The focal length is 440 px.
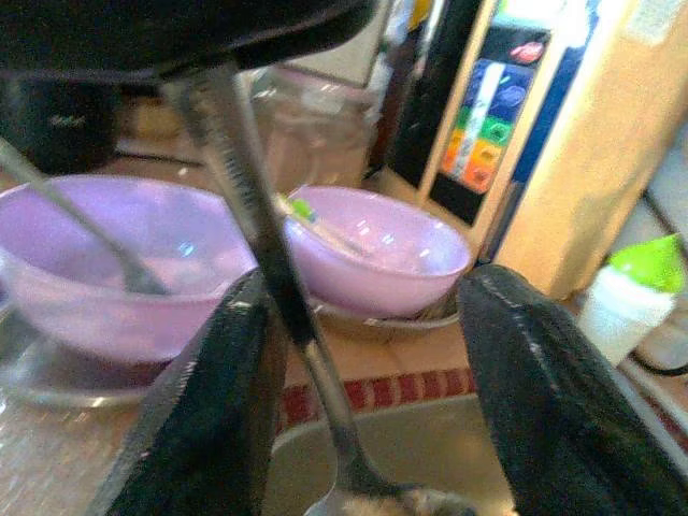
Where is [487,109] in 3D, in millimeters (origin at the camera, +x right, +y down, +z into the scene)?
(121, -120, 359)

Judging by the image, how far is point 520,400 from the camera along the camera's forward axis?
7.0 cm

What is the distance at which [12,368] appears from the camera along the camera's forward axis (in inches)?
7.47

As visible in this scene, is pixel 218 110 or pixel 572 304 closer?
pixel 218 110

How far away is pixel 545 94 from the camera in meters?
0.313

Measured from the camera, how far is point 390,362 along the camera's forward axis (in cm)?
28.7

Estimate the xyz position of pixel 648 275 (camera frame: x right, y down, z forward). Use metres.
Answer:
(0.218, 0.017, 0.305)

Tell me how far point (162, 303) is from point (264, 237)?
12.0cm

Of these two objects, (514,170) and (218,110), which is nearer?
(218,110)

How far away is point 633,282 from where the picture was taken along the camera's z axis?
30.8 centimetres

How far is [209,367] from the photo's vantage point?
0.064 metres

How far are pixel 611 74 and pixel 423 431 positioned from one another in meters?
0.272

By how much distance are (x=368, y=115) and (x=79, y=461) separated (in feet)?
1.209

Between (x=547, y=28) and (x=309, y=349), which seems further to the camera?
(x=547, y=28)

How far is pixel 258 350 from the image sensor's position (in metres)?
0.069

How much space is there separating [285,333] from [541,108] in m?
0.303

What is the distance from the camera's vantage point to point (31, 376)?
0.188 m
